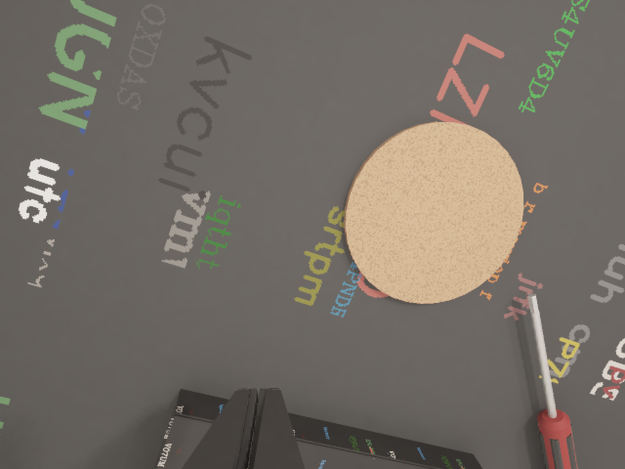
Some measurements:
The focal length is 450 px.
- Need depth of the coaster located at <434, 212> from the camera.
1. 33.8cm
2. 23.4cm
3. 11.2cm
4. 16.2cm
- 2
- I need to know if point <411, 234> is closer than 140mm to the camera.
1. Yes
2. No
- 2
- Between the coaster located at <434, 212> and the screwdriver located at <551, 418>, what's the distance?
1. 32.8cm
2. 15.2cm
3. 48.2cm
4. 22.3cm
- 2
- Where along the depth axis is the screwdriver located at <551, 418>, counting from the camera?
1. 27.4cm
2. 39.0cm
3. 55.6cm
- 1
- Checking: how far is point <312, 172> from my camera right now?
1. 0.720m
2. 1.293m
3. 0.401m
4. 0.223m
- 4
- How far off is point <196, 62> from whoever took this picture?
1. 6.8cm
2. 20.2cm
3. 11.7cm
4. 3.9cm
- 2
